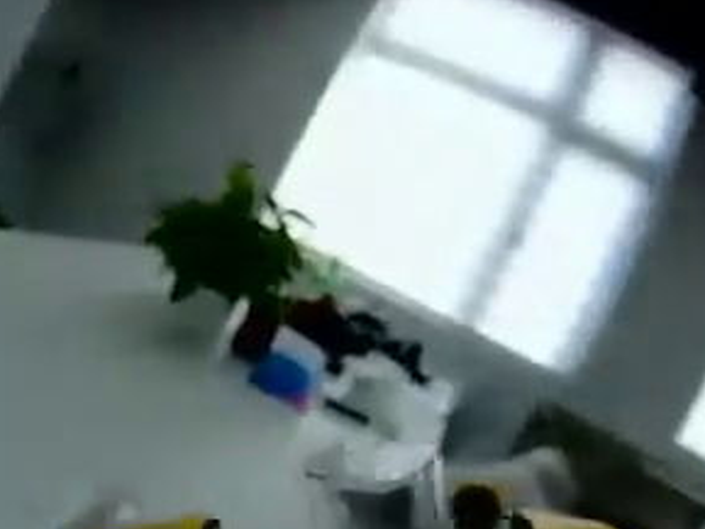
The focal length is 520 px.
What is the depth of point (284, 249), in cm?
110.5
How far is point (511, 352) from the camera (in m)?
2.300
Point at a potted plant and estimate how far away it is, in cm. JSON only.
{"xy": [225, 247], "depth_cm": 105.3}
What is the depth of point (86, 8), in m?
2.553
